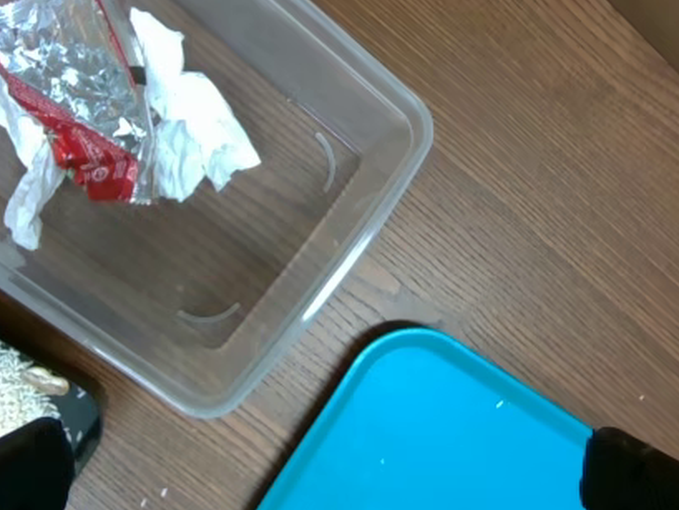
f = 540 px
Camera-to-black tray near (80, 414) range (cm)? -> Approximately 31.8 centimeters.
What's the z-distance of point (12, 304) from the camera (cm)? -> About 32.1 centimeters.
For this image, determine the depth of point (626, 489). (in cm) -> It's about 8.3 centimeters away.
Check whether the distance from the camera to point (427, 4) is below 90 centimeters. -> yep
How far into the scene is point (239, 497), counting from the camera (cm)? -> Point (239, 497) sits about 34.5 centimeters away.
